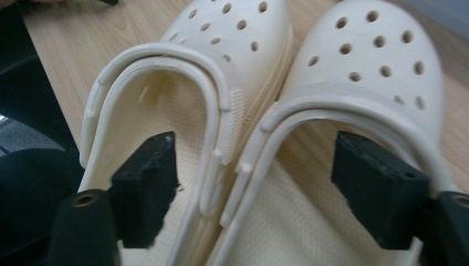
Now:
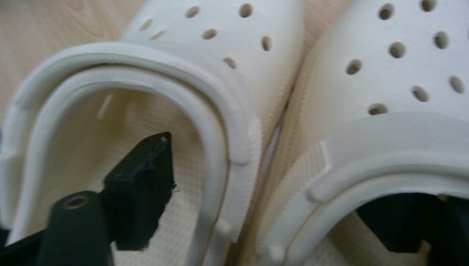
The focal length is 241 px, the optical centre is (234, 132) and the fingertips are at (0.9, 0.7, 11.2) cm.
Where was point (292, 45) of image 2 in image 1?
[277, 49]
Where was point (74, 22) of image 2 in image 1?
[119, 39]
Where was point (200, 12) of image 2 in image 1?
[210, 27]
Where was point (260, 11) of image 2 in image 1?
[252, 25]
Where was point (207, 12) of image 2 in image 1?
[215, 27]
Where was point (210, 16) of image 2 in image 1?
[217, 29]
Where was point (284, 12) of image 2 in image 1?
[271, 26]
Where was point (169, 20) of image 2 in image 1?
[189, 33]
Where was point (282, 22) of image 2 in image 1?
[269, 33]
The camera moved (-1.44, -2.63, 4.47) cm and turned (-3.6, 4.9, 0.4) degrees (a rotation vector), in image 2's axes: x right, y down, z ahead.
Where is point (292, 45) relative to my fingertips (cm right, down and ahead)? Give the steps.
Match in image 1: (277, 49)
Lens distortion: small
Without the rotation = (277, 49) rotated by (3.6, -4.9, -0.4) degrees = (256, 33)
Parallax in x = 256 - 292 = -36 px
Pixels from centre = 256 - 234 = 22 px
Depth = (focal length * move right - pixels from centre * move ahead) / parallax = (241 * (-1.44) - 22 * 4.47) / (-36) = (-347.04 - 98.34) / (-36) = -445.38 / (-36) = 12.4 cm
Right of the camera = (x - centre x) * depth / focal length = (292 - 234) * 12.4 / 241 = 3.0 cm
Down from the camera = (y - centre y) * depth / focal length = (45 - 132) * 12.4 / 241 = -4.5 cm
From the fingertips = (right, down, depth) - fingertips = (3.0, -4.5, 12.4) - (0.9, 0.7, 11.2) = (2.1, -5.2, 1.2) cm
Between the fingers? no
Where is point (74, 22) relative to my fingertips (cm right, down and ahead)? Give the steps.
Match in image 1: (119, 39)
Lens distortion: small
Without the rotation = (119, 39) rotated by (3.6, -4.9, -0.4) degrees = (88, 17)
Parallax in x = 88 - 74 = 14 px
Pixels from centre = 88 - 234 = -146 px
Depth = (focal length * move right - pixels from centre * move ahead) / parallax = (241 * (-1.44) - (-146) * 4.47) / 14 = (-347.04 - (-652.62)) / 14 = 305.58 / 14 = 21.8 cm
Right of the camera = (x - centre x) * depth / focal length = (74 - 234) * 21.8 / 241 = -14.5 cm
Down from the camera = (y - centre y) * depth / focal length = (22 - 132) * 21.8 / 241 = -10.0 cm
From the fingertips = (right, down, depth) - fingertips = (-14.5, -10.0, 21.8) - (0.9, 0.7, 11.2) = (-15.4, -10.7, 10.6) cm
Between the fingers? no
